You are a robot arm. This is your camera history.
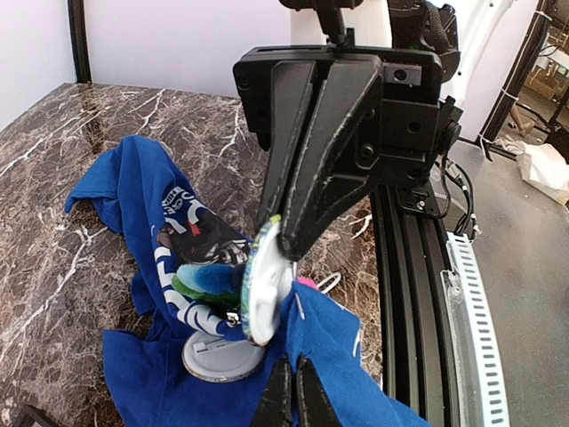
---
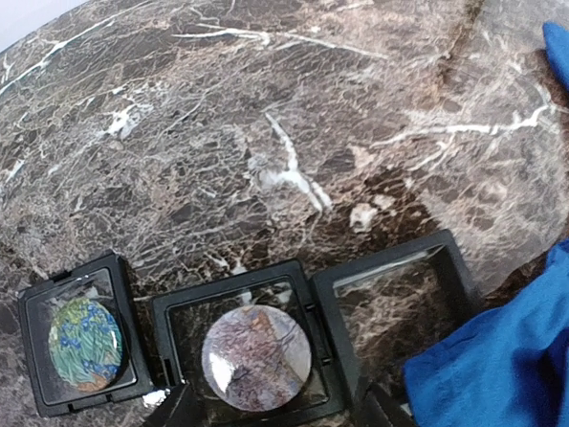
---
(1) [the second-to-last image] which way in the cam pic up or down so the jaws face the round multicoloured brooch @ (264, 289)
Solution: In the camera picture, the jaws need to travel toward the round multicoloured brooch @ (264, 289) by going up.
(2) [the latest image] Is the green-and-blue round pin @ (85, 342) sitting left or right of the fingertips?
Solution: The green-and-blue round pin @ (85, 342) is positioned to the gripper's left.
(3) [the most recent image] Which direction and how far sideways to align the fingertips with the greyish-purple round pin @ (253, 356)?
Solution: In the left-right direction, the greyish-purple round pin @ (253, 356) is displaced from the claw by 6 mm to the left.
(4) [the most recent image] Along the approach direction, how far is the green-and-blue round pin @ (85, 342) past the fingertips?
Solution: The forward distance from the fingertips along the gripper's axis to the green-and-blue round pin @ (85, 342) is 34 mm.
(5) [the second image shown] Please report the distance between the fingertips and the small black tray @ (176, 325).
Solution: The small black tray @ (176, 325) sits 65 mm from the gripper's fingertips.
